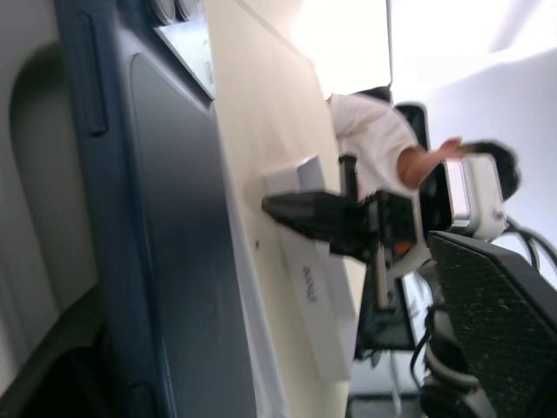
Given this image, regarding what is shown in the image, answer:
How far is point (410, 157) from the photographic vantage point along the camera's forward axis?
91.8 centimetres

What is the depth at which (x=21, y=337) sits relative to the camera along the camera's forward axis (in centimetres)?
6.4

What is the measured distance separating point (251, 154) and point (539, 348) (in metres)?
0.23

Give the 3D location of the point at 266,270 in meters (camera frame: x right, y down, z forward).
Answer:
(-0.008, 0.043, 0.250)

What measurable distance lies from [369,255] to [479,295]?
0.530 ft

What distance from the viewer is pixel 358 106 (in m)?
0.91

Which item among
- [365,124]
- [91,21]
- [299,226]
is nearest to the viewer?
[91,21]

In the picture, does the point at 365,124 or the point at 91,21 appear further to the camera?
the point at 365,124

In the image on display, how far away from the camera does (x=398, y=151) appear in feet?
3.04

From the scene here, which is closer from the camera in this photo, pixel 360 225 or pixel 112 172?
pixel 112 172

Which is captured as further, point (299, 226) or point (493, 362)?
point (299, 226)

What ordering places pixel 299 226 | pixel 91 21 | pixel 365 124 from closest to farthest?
pixel 91 21
pixel 299 226
pixel 365 124

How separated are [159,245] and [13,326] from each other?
0.102ft

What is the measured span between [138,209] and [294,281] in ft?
0.79

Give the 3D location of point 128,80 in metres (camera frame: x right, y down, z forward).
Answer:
(-0.026, -0.023, 0.059)

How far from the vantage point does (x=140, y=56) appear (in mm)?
65

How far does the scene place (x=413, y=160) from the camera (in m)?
0.91

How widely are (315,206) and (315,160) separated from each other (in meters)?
0.13

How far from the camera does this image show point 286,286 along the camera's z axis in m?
0.28

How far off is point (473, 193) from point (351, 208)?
7.6cm

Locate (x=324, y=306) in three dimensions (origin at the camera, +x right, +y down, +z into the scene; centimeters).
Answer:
(3.8, 7.9, 28.5)

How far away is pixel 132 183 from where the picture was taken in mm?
58

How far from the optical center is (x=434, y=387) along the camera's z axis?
35.5cm
